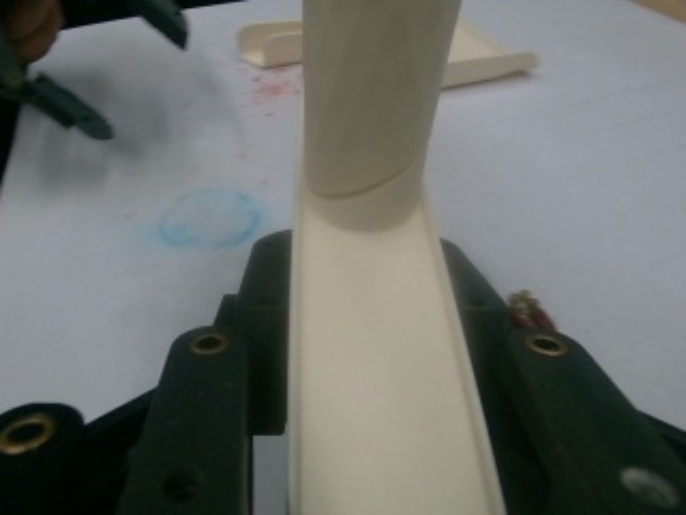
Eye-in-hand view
Prompt: Q: distance between the spot at (678, 314) and the little red debris near (528, 312), in cm? Tell me briefly.
Response: 5.7 centimeters or so.

Prompt: Give the depth of the spot at (339, 179) relative to the camera. In cm, please. Tell me briefly.
Response: I'd say 9.0 centimeters.

Prompt: Check if the spot at (414, 477) is closer to camera than the spot at (241, 59).
Response: yes

